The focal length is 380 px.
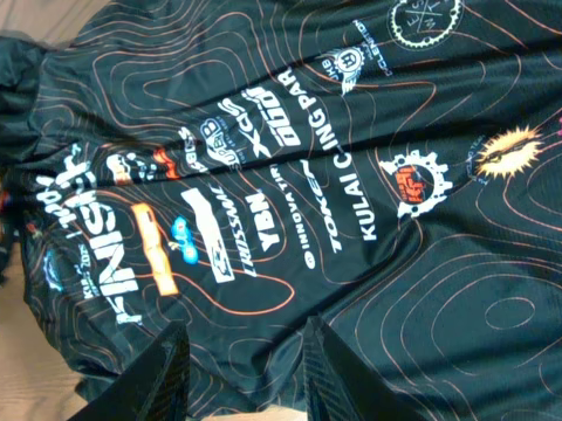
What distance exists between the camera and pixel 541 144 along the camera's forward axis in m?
0.243

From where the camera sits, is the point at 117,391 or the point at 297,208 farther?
the point at 297,208

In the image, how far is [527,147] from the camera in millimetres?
246

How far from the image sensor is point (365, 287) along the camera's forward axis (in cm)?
30.3

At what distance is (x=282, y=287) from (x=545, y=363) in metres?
0.188

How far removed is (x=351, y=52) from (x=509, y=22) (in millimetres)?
92

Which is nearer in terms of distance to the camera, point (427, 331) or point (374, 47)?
point (374, 47)

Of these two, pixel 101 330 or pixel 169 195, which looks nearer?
pixel 169 195

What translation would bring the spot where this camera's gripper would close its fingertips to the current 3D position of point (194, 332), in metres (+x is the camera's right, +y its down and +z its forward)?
(-0.080, 0.093, 0.293)

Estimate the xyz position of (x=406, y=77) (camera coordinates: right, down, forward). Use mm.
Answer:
(84, -89, 264)

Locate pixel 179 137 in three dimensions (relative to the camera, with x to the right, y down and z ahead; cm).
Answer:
(-9.5, -6.9, 34.9)

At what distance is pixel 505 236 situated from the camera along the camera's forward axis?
26.0 centimetres

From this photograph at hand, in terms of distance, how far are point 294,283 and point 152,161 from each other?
181mm

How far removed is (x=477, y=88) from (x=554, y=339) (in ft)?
0.553

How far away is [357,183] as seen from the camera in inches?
11.42

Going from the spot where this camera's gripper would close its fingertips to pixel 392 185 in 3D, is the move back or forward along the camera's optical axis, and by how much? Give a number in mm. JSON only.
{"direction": "forward", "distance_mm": 187}

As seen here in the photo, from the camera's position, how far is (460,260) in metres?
0.274

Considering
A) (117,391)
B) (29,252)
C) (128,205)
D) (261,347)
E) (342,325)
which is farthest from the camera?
(29,252)

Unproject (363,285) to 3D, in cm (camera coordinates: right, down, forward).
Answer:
(6.3, 5.9, 30.4)

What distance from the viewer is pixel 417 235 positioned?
0.281 meters

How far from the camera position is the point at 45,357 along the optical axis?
0.527 m

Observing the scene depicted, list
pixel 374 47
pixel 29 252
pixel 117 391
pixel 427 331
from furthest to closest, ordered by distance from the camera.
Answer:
pixel 29 252, pixel 427 331, pixel 374 47, pixel 117 391

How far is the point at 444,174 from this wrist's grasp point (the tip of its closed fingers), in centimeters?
21.7

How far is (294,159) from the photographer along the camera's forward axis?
1.010ft

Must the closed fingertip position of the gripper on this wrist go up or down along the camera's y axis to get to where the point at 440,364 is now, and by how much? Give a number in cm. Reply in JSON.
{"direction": "down", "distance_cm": 8.0}

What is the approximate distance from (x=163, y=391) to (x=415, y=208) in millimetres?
243

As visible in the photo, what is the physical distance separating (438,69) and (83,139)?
348 millimetres
